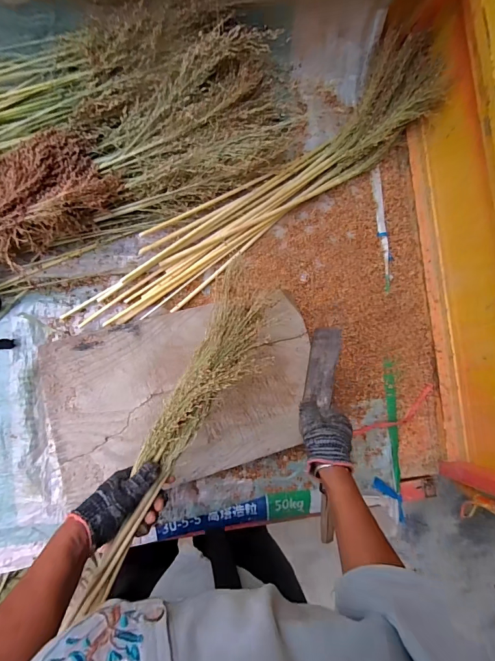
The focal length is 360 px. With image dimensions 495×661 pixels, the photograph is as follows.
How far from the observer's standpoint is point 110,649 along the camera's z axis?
0.251 m

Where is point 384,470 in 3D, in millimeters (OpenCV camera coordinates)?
(282, 287, 746)

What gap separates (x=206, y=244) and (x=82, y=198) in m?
0.236

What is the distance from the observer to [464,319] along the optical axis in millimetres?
737

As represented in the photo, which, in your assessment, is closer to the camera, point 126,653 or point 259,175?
point 126,653

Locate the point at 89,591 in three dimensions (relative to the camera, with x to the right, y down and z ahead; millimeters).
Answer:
(-203, 336, 468)

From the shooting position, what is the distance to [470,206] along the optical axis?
2.306ft

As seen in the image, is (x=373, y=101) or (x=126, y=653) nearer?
(x=126, y=653)

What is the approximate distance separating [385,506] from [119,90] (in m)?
0.936

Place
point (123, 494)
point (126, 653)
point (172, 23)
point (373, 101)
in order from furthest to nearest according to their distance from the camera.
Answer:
point (373, 101)
point (172, 23)
point (123, 494)
point (126, 653)

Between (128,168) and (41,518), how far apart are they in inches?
25.30

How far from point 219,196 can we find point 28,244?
0.358 m

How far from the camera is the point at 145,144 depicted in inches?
26.53

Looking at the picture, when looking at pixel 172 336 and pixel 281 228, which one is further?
pixel 281 228

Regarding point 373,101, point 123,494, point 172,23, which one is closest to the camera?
point 123,494

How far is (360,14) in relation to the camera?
0.734 m

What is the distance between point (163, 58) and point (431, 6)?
1.701 feet

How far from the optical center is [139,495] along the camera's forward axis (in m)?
0.488

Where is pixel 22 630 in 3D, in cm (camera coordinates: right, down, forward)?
(-22.2, 29.6, 35.9)

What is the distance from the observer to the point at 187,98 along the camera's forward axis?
65.5 centimetres

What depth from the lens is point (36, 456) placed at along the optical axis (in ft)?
2.122

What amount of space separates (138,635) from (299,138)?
2.779ft

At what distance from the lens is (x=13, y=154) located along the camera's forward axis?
1.996ft
